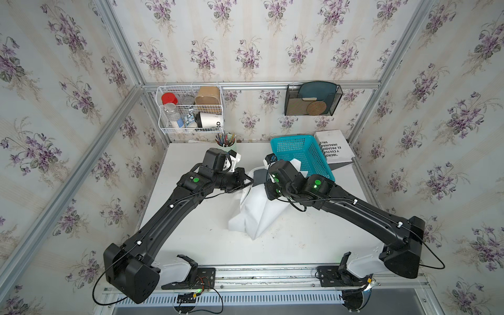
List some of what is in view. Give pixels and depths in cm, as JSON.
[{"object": "clear plastic bottle", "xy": [172, 116], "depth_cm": 93.3}, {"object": "white cylindrical cup", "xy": [203, 120], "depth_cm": 93.8}, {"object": "red lid jar", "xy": [167, 97], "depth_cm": 94.0}, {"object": "round cork coaster", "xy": [314, 108], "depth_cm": 99.3}, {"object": "teal plate in organizer", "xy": [319, 91], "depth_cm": 94.5}, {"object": "white book with text", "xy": [336, 148], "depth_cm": 108.7}]
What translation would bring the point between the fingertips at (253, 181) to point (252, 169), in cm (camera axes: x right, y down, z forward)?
-0.3, -4.4, 1.6
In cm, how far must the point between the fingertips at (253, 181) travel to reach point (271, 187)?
10.7
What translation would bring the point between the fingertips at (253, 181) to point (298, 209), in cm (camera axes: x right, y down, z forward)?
13.7, 7.2, -13.5
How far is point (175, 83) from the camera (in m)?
0.975
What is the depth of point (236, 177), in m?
0.646
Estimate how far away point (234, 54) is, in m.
0.888
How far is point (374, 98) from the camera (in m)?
1.016
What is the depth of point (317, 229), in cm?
86.8
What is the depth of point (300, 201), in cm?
49.9
